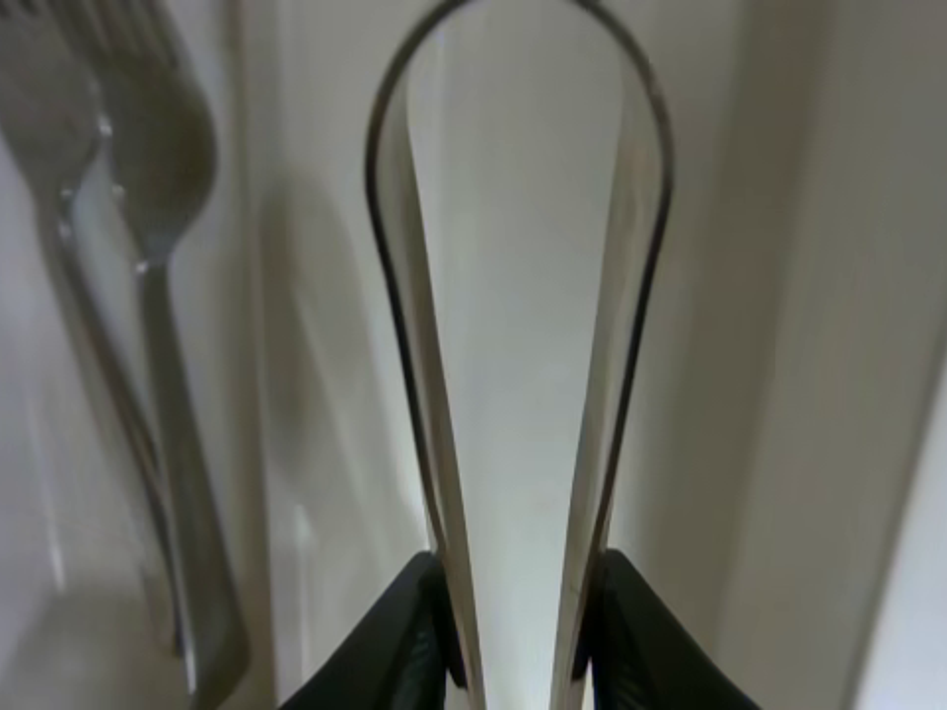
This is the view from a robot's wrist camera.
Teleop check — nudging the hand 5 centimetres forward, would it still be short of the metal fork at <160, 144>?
yes
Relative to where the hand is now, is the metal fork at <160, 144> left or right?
left
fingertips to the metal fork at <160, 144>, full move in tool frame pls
7.9 centimetres left, 5.3 centimetres up and 7.5 centimetres forward
